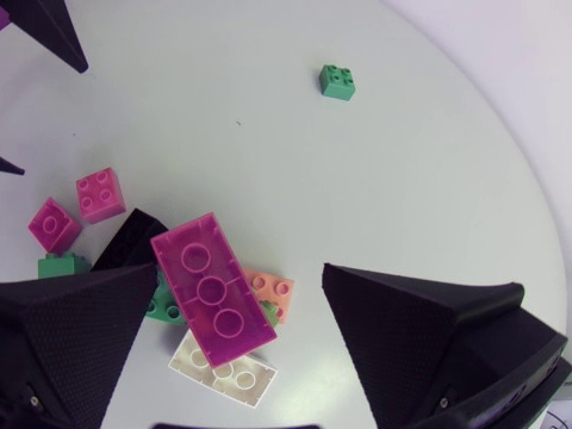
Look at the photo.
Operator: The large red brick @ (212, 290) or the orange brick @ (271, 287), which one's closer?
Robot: the large red brick
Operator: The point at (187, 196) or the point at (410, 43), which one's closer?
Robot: the point at (187, 196)
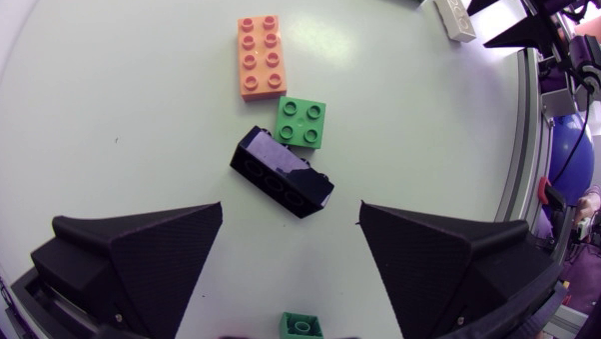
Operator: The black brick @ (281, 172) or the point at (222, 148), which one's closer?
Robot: the black brick @ (281, 172)
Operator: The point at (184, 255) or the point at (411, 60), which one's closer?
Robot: the point at (184, 255)
